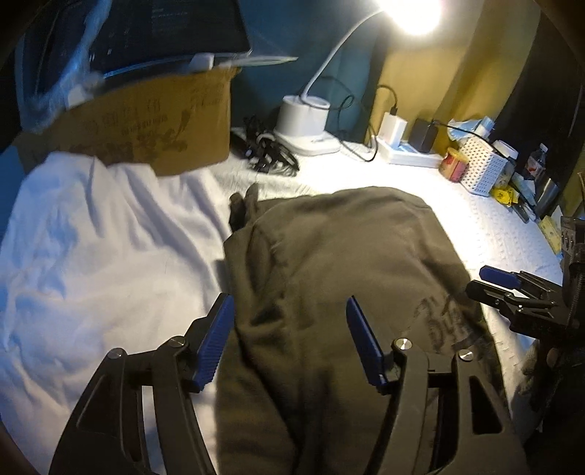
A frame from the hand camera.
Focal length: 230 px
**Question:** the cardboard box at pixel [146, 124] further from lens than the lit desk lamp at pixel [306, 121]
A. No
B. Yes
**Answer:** A. No

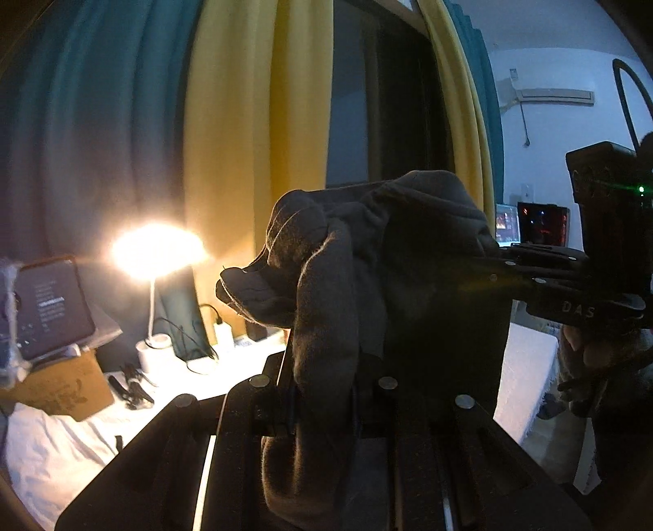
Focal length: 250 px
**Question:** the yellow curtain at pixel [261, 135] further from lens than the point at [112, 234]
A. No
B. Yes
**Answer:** B. Yes

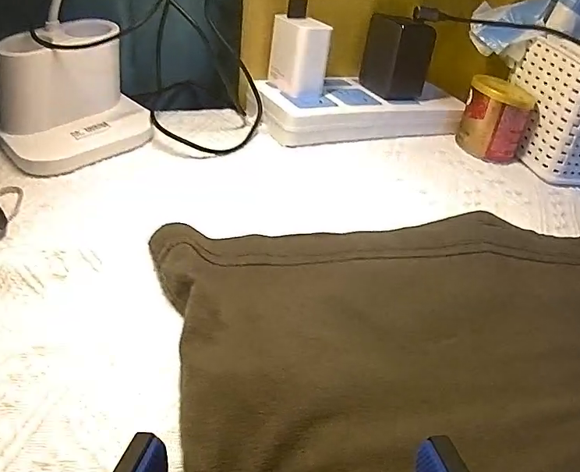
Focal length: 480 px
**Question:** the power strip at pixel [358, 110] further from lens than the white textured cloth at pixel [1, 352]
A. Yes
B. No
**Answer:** A. Yes

